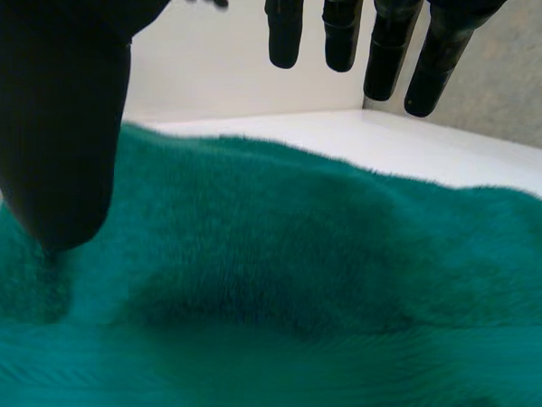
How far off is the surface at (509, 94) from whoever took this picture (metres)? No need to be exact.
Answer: 0.60 m
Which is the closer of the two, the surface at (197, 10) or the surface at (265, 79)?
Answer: the surface at (197, 10)
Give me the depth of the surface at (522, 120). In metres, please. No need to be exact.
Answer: 0.59 m
